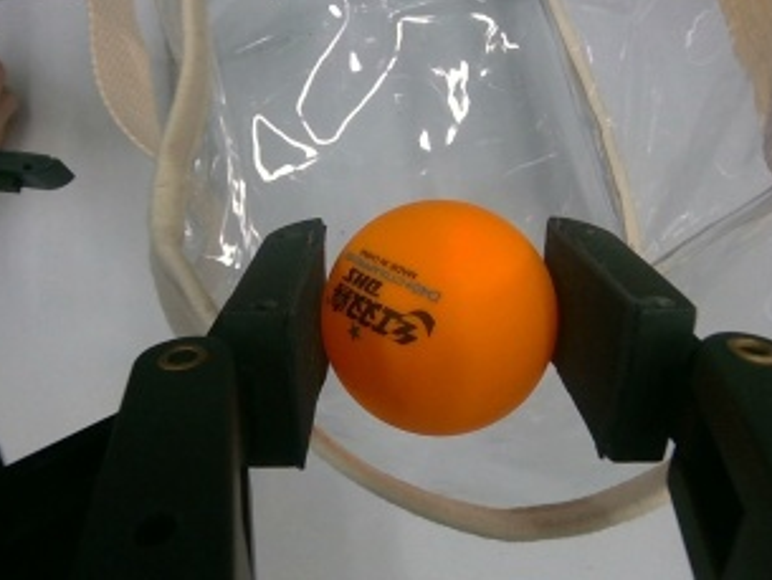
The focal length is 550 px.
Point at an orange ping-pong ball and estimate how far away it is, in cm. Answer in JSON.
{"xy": [439, 317], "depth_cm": 8.7}
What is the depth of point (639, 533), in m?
0.287
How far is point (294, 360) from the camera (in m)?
0.079
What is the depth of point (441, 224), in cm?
9.5
